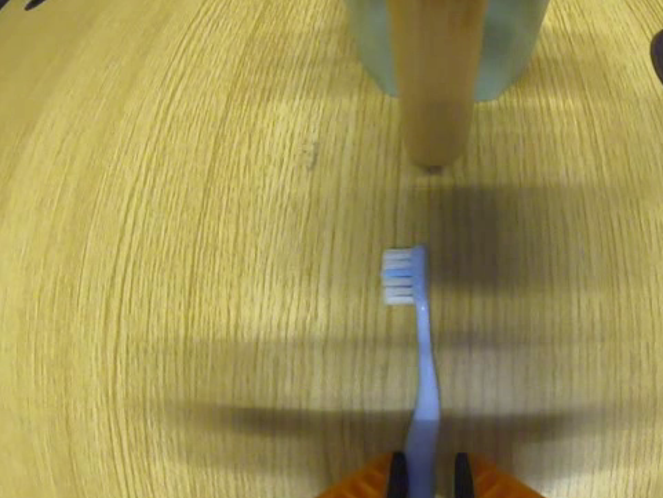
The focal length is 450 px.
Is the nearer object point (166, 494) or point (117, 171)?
point (166, 494)

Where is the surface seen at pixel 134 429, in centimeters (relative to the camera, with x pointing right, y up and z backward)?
(-11.7, -11.0, -21.3)

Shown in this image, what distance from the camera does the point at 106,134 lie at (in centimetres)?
28.4

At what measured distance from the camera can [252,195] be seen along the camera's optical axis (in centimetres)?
23.7

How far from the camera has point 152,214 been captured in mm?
248

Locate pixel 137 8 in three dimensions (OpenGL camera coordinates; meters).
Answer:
(-0.211, 0.270, -0.351)

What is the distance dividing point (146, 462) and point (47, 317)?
4.93 inches

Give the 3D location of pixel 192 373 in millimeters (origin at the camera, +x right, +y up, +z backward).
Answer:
(-75, -71, -214)

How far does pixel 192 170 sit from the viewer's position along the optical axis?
0.252 meters

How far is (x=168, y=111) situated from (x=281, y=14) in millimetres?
115

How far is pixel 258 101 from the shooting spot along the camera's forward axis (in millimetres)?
258

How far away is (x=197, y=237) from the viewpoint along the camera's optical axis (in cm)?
23.6

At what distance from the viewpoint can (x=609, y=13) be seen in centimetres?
23.6

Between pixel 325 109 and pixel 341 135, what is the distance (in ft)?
0.079

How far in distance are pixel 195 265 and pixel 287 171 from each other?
0.248 feet

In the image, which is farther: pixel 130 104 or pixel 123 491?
pixel 130 104

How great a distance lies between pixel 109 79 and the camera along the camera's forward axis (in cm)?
31.0

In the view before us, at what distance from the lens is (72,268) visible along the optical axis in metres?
0.254

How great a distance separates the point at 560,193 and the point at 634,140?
0.067 m

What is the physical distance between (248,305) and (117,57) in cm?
28.6
